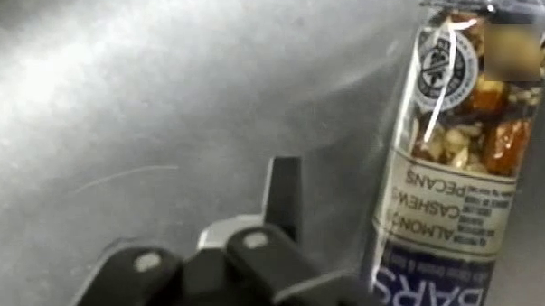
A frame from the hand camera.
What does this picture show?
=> A wrapped nut bar lies on a shiny grey surface, with a black gripper reaching in from the bottom edge.
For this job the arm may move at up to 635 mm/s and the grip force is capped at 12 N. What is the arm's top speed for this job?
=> 635 mm/s
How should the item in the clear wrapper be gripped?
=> Gently across its narrow sides, without crushing it.
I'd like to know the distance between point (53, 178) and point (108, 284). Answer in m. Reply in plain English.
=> Straight line: 0.097 metres.
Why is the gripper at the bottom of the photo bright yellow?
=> It isn't yellow; the gripper is mostly black.
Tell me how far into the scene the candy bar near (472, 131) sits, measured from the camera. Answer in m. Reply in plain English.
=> Somewhere near 0.162 metres.
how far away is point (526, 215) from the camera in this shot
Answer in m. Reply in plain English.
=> About 0.184 metres from the camera.
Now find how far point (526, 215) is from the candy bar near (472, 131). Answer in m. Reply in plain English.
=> They're about 0.039 metres apart.
